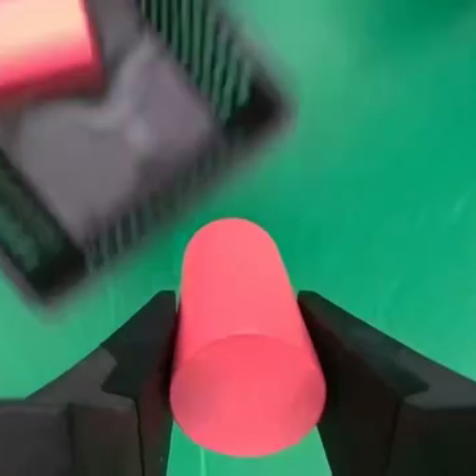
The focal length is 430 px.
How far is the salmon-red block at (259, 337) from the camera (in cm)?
8.2
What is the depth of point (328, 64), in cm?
20.9
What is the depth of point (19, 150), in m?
0.195
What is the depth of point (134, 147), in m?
0.204
